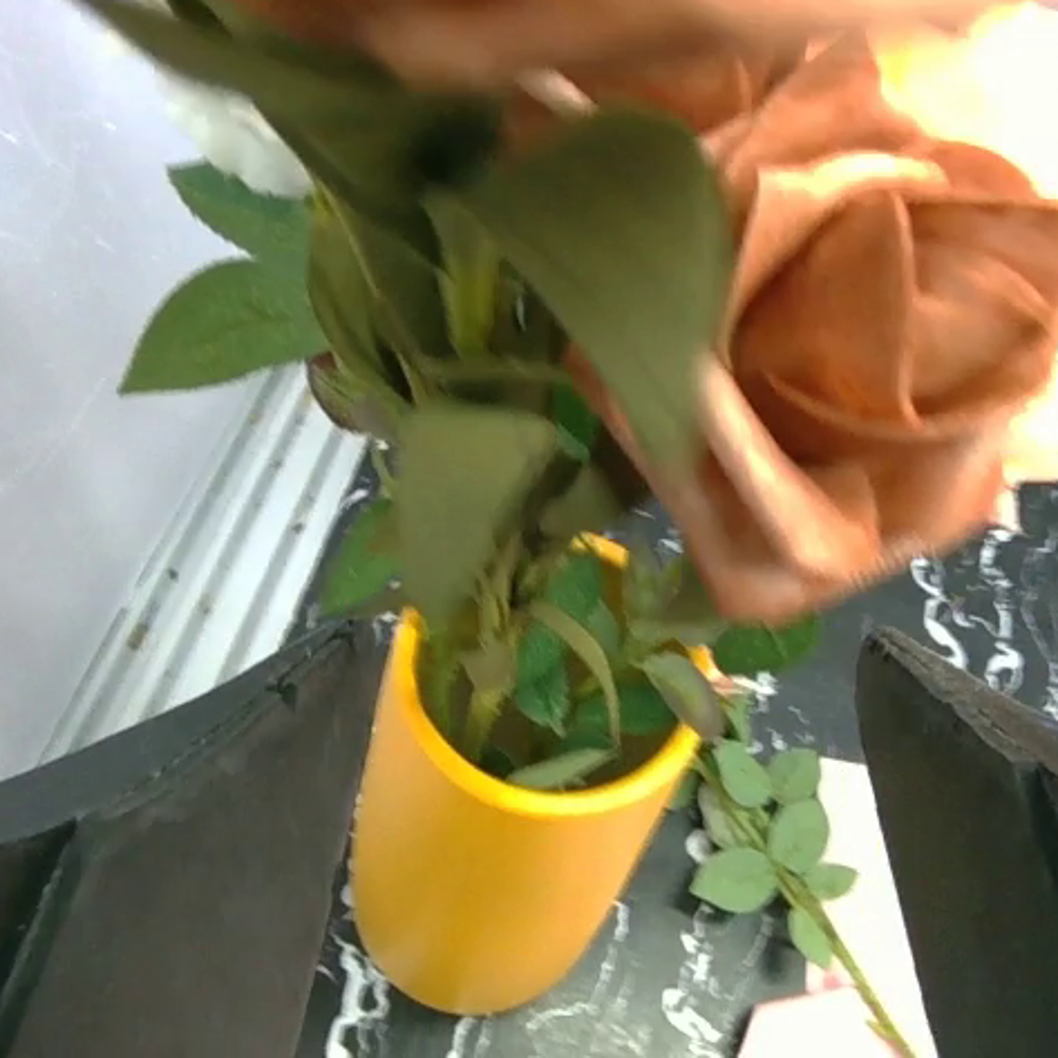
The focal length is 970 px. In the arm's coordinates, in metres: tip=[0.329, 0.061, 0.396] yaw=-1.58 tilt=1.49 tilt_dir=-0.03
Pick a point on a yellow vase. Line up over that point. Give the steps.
Yellow vase: at (488, 866)
Going straight down, the gripper lands at: (468, 1005)
Error right in the picture ≈ -0.006 m, ignoring height (the point only appears right of the landing spot because of the viewpoint)
Error up in the picture ≈ 0.009 m
Picture right, in the arm's axes = (cos(yaw), sin(yaw)) = (cos(-1.58), sin(-1.58)) = (-0.009, -1.000)
Picture up, in the arm's axes = (-sin(yaw), cos(yaw)) = (1.000, -0.009)
Move = error right × picture right + error up × picture up = -0.006 × (-0.009, -1.000) + 0.009 × (1.000, -0.009) = (0.009, 0.006) m
Target = tip + move = (0.329, 0.061) + (0.009, 0.006) = (0.338, 0.067) m
Distance to move = √(0.009² + 0.006²) = 0.011 m
Already lined up (within 0.02 m)? 0.011 < 0.02, so yes
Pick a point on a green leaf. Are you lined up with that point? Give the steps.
Green leaf: at (231, 325)
Going straight down, the gripper lands at: (468, 1005)
Error right in the picture ≈ -0.065 m
Error up in the picture ≈ 0.047 m
Picture right, in the arm's axes = (cos(yaw), sin(yaw)) = (cos(-1.58), sin(-1.58)) = (-0.009, -1.000)
Picture up, in the arm's axes = (-sin(yaw), cos(yaw)) = (1.000, -0.009)
Move = error right × picture right + error up × picture up = -0.065 × (-0.009, -1.000) + 0.047 × (1.000, -0.009) = (0.048, 0.065) m
Target = tip + move = (0.329, 0.061) + (0.048, 0.065) = (0.377, 0.126) m
Distance to move = √(0.048² + 0.065²) = 0.081 m
Lined up (within 0.02 m)? 0.081 ≥ 0.02, so no
